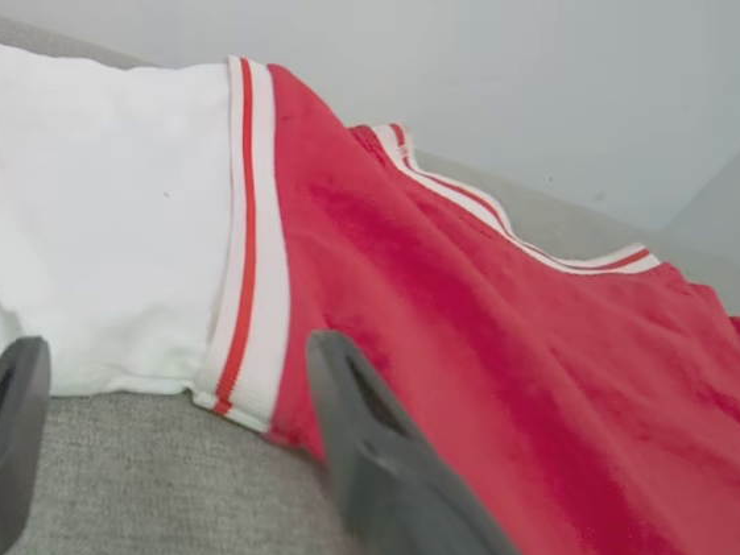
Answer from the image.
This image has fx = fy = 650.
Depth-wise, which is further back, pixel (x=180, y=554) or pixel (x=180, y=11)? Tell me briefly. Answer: Looks like pixel (x=180, y=11).
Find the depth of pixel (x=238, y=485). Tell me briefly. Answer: About 146 mm from the camera.
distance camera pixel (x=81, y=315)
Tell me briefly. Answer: Roughly 147 mm.
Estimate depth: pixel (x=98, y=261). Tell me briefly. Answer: Pixel (x=98, y=261) sits about 165 mm away.
